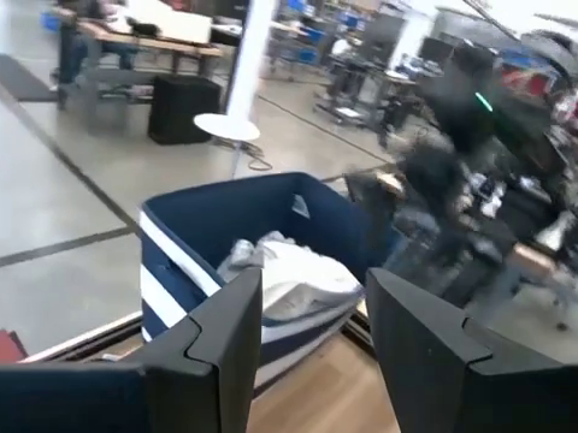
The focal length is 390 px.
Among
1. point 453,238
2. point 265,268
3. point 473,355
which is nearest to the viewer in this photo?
point 473,355

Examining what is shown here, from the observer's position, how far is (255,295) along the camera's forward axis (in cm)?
8.7

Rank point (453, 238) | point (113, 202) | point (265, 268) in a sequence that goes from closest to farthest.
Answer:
1. point (453, 238)
2. point (265, 268)
3. point (113, 202)

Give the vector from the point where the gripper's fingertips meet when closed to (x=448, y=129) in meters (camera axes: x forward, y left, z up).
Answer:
(0.281, -0.151, 0.107)

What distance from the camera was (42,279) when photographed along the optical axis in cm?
183.8

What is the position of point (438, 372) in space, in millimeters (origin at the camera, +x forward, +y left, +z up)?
(68, -26, -27)

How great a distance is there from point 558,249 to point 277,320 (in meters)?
1.723

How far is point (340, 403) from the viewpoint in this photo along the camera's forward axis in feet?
2.207

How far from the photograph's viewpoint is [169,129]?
367.0 cm

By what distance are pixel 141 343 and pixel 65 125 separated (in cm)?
345.0

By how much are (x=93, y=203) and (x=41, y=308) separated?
0.977m

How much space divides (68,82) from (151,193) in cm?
165.2

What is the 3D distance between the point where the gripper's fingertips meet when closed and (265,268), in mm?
522

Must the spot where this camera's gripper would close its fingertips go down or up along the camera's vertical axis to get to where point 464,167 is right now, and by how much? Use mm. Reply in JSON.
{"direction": "up", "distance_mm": 68}

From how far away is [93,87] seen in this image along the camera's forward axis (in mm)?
3367

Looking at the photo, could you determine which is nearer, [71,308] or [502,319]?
[71,308]

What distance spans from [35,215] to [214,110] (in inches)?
83.16

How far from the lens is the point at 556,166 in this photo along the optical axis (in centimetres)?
56.1

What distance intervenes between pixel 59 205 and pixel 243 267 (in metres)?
2.220

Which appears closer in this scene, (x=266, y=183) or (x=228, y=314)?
(x=228, y=314)

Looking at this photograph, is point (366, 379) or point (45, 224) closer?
point (366, 379)

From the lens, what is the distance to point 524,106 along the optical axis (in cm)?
40.8

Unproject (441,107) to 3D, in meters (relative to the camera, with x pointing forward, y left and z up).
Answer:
(0.382, -0.148, 0.106)

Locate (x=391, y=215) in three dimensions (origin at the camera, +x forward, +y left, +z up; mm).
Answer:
(426, -112, 1)

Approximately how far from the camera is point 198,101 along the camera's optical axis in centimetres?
372.0

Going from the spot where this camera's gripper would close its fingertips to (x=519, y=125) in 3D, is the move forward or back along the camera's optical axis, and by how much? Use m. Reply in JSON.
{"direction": "forward", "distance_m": 0.300}

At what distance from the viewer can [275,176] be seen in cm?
77.0
